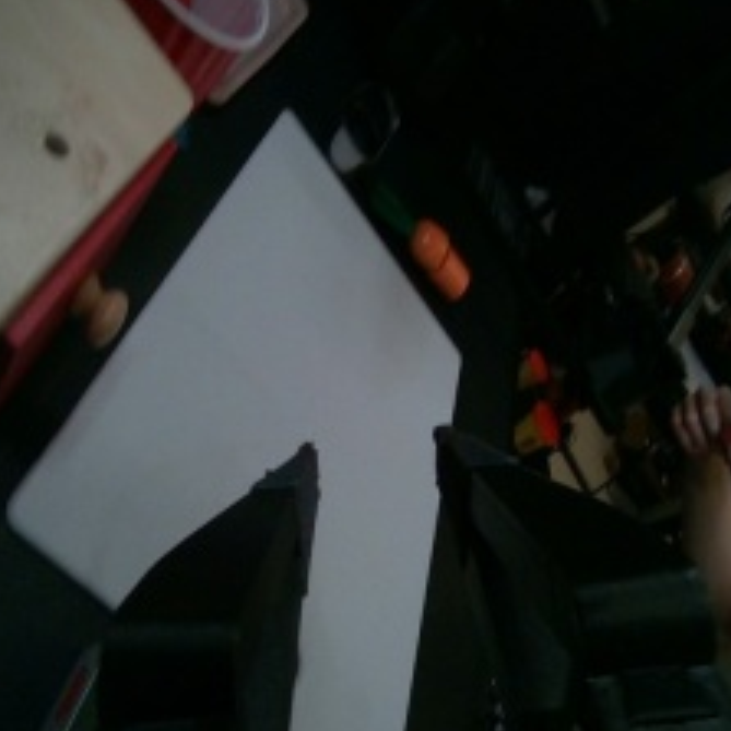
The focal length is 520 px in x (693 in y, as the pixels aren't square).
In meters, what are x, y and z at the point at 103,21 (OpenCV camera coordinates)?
(-0.109, -0.107, 0.214)

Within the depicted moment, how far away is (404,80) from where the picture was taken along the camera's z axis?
0.557 m

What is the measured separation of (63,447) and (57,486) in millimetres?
15

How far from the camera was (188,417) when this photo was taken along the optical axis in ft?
0.993

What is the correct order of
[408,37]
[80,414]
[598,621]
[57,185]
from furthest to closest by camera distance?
[408,37], [80,414], [57,185], [598,621]

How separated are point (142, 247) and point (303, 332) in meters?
0.119

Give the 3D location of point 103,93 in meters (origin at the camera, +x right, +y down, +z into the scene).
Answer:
(-0.105, -0.081, 0.205)

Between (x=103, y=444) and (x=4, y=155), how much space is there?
0.410 feet

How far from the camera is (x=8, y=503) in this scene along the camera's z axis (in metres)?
0.233

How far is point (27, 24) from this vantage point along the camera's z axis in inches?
7.53

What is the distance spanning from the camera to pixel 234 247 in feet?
1.185

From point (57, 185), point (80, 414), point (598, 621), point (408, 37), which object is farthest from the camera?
point (408, 37)

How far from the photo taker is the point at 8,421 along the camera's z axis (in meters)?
0.241

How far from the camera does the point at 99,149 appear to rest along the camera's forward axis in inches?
7.81

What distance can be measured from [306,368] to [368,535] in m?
0.102

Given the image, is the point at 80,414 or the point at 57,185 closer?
the point at 57,185

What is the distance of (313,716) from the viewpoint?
304 mm

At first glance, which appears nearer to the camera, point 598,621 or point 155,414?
point 598,621

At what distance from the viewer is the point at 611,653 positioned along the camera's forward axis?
2.75 inches

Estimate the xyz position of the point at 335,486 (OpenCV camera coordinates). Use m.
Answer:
(-0.021, 0.064, 0.363)

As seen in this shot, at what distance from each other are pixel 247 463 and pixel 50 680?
0.428ft

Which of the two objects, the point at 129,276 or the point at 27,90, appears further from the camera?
the point at 129,276

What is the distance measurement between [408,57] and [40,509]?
0.474m
